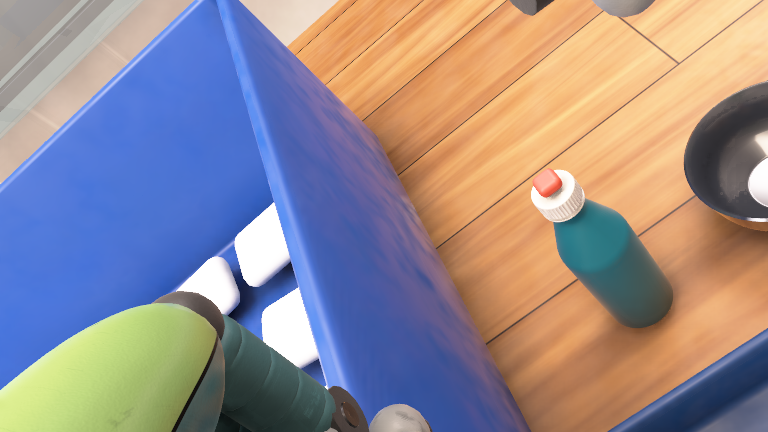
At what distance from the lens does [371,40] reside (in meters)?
1.00

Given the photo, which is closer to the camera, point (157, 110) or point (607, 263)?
point (607, 263)

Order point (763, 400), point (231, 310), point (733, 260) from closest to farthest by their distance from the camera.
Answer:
1. point (763, 400)
2. point (733, 260)
3. point (231, 310)

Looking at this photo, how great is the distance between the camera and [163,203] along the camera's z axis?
0.84 meters

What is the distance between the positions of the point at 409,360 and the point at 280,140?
0.18m

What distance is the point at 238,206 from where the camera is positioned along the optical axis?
2.891ft

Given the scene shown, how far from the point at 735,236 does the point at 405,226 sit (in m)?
0.28

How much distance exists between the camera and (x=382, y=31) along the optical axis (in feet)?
3.25

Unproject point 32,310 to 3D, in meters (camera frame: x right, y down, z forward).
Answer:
(-0.447, 0.120, 0.889)

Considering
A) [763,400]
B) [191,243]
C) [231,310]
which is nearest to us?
[763,400]

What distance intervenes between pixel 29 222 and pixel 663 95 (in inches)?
27.46

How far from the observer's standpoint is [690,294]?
53.6cm

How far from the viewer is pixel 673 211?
580 mm

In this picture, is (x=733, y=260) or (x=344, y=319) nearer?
(x=344, y=319)

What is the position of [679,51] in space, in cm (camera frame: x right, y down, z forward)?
(28.0, -15.6, 66.1)

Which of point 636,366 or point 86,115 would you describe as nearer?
point 636,366

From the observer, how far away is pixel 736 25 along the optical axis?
2.094 ft

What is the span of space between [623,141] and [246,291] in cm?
46.4

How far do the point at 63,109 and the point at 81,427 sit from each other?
2.20 meters

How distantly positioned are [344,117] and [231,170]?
0.17 m

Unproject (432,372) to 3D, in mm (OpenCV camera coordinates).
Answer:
(31, 99, 443)

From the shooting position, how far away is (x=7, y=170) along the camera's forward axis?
214.0cm

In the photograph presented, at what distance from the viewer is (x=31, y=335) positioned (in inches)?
36.01
